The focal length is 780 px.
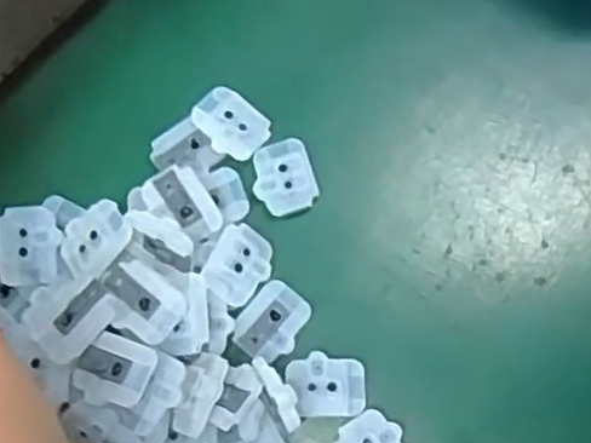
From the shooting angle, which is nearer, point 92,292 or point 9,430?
point 9,430

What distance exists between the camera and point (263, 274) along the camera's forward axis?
220mm

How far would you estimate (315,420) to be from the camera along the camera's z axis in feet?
0.688

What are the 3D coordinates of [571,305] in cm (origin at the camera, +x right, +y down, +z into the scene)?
(8.1, 2.5, 22.6)

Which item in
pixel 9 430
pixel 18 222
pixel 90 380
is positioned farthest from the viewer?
pixel 18 222

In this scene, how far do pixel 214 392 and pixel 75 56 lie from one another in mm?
116

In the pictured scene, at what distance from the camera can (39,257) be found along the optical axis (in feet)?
0.725

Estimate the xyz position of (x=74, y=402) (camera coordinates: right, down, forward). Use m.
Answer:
(-0.055, 0.046, 0.200)

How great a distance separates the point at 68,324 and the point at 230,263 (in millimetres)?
45

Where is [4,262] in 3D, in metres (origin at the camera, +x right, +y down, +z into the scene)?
(-0.080, 0.011, 0.221)

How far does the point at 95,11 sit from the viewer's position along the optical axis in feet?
0.807

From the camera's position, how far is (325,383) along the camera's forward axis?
0.697 feet

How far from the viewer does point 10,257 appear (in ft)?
0.725

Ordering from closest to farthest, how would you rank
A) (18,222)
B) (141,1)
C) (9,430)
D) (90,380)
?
(9,430) < (90,380) < (18,222) < (141,1)

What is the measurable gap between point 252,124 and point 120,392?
0.279 feet

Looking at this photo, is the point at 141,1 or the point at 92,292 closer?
the point at 92,292

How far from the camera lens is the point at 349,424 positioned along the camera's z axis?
0.209m

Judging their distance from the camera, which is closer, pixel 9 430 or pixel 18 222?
pixel 9 430

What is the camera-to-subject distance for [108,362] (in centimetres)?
19.9

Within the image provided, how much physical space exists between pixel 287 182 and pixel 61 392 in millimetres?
82

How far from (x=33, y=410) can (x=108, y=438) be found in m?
0.041

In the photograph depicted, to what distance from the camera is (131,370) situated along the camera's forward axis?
19.5 centimetres
